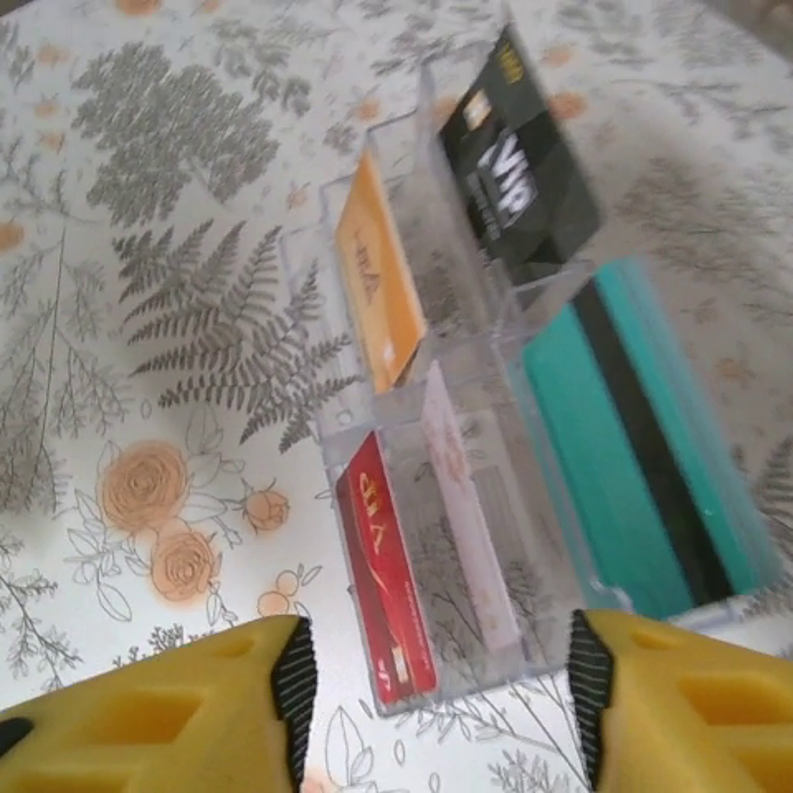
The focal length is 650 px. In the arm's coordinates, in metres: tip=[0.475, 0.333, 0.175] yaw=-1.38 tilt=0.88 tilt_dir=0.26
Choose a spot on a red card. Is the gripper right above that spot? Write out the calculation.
Red card: pixel (398, 645)
Where the gripper would land: (476, 674)
Gap right in the picture ≈ -0.025 m
Gap up in the picture ≈ 0.009 m
Picture right, in the arm's axes = (cos(yaw), sin(yaw)) = (cos(-1.38), sin(-1.38)) = (0.190, -0.982)
Picture up, in the arm's axes = (-sin(yaw), cos(yaw)) = (0.982, 0.190)
Move = gap right × picture right + gap up × picture up = -0.025 × (0.190, -0.982) + 0.009 × (0.982, 0.190) = (0.004, 0.026) m
Target = tip + move = (0.475, 0.333) + (0.004, 0.026) = (0.479, 0.359) m
Distance to move = √(0.004² + 0.026²) = 0.026 m
Lined up (within 0.02 m)? 0.026 ≥ 0.02, so no
